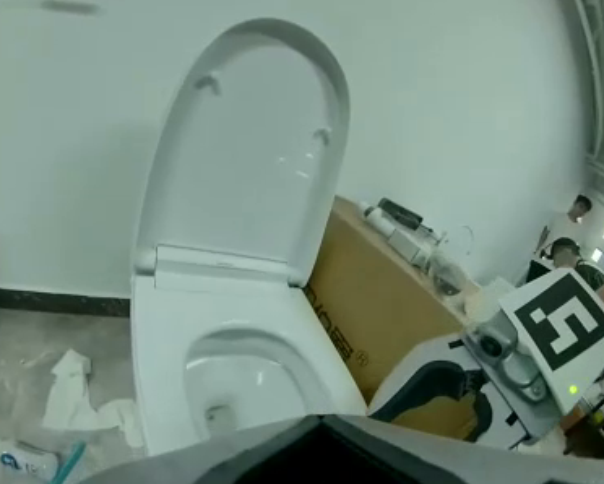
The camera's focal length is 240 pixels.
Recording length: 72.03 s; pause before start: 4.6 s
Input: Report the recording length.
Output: 72.03 s
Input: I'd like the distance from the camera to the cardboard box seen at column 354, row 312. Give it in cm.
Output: 49.6 cm
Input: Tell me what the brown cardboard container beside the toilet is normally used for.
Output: It is normally used for packing, storing or shipping goods.
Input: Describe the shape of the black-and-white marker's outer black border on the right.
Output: roughly square
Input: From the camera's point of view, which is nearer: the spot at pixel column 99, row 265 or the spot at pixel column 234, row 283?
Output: the spot at pixel column 234, row 283
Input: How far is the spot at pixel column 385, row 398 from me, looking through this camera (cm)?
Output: 16.9 cm
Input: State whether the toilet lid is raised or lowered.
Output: The toilet lid is raised.
